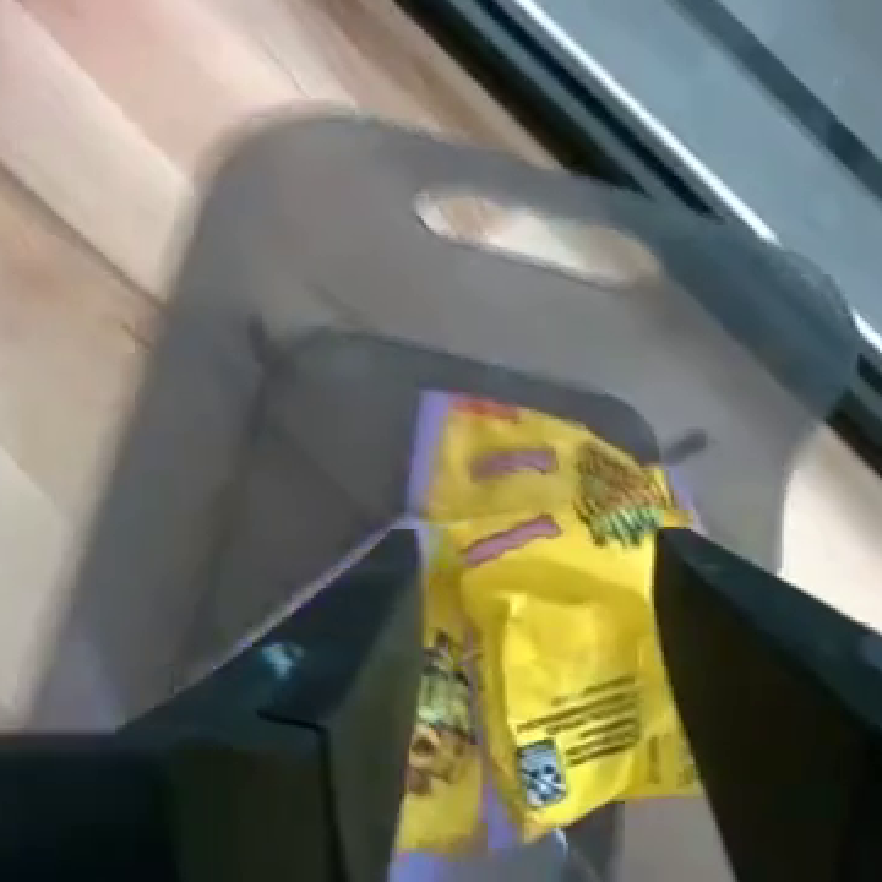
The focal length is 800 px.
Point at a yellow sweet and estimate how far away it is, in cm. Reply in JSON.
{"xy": [550, 601], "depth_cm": 18.4}
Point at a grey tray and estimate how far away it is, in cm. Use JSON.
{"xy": [197, 442], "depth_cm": 21.7}
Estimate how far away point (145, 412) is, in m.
0.216
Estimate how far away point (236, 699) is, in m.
0.061
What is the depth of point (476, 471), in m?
0.215
